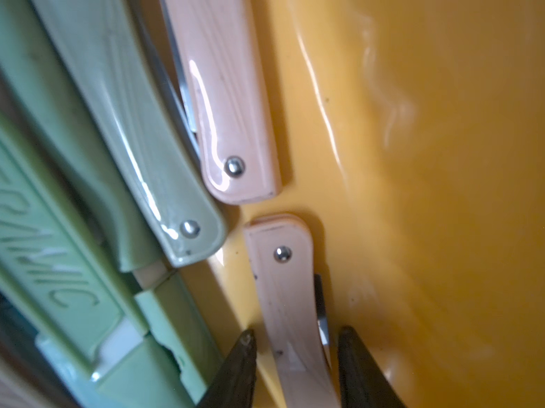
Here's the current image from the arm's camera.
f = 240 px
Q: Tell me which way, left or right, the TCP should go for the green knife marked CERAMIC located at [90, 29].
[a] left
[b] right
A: [a] left
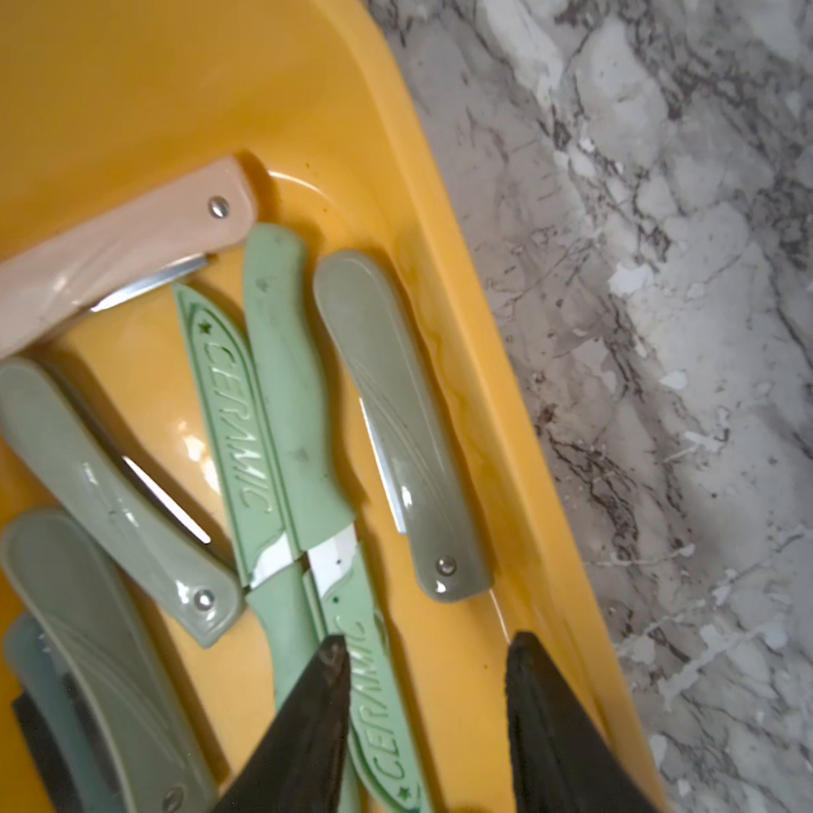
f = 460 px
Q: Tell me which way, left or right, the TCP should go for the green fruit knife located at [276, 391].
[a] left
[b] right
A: [a] left
